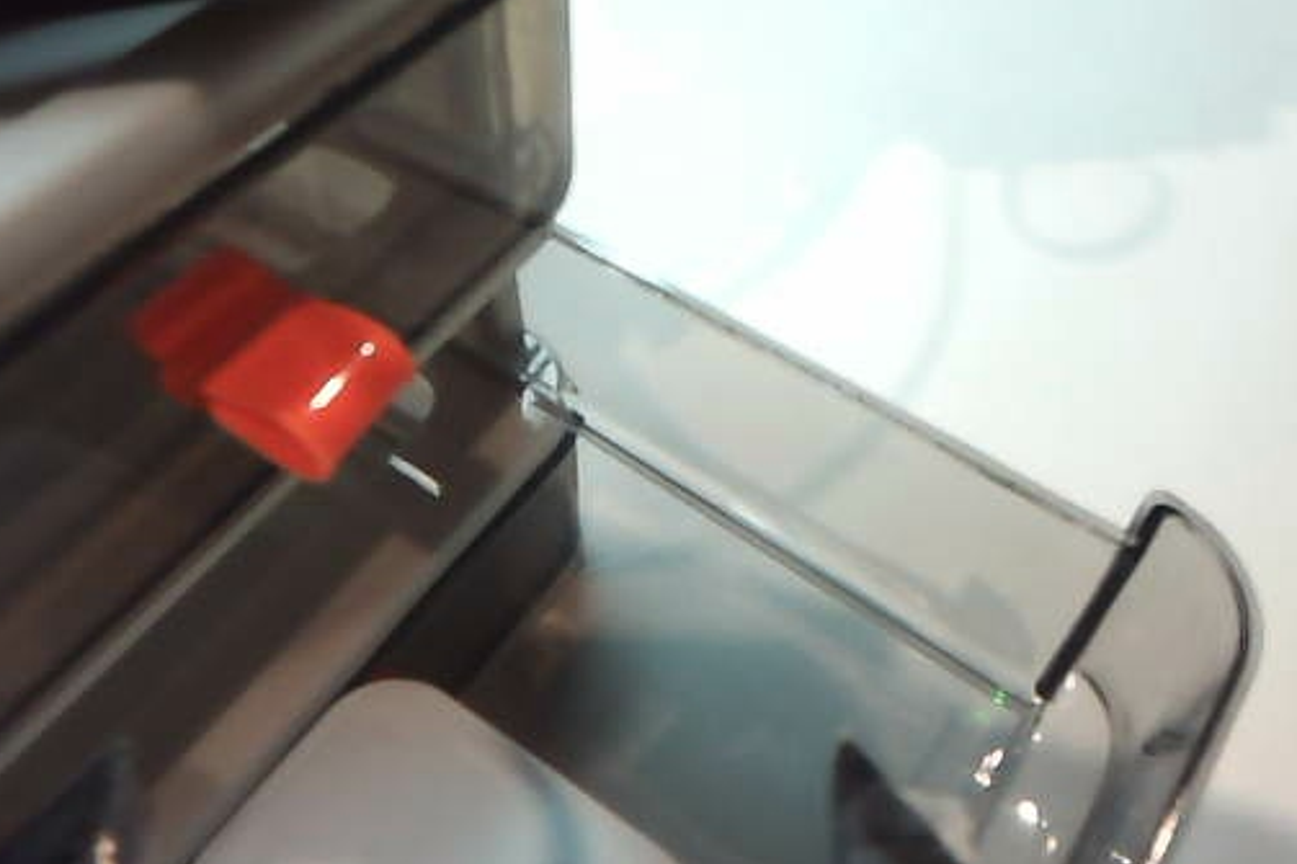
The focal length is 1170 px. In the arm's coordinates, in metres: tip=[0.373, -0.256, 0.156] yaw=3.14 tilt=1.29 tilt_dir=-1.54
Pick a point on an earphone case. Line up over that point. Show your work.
Earphone case: pixel (434, 849)
Spot straight below the gripper: below the picture
Gap right in the picture ~ -0.014 m
Gap up in the picture ~ 0.012 m
Picture right, in the arm's axes = (cos(yaw), sin(yaw)) = (cos(3.14), sin(3.14)) = (-1.000, 0.002)
Picture up, in the arm's axes = (-sin(yaw), cos(yaw)) = (-0.002, -1.000)
Move = gap right * picture right + gap up * picture up = -0.014 * (-1.000, 0.002) + 0.012 * (-0.002, -1.000) = (0.014, -0.012) m
Target = tip + move = (0.373, -0.256) + (0.014, -0.012) = (0.387, -0.268) m
Distance to move = sqrt(0.014**2 + (-0.012)**2) = 0.018 m
Already lined up (within 0.02 m)? 0.018 < 0.02, so yes
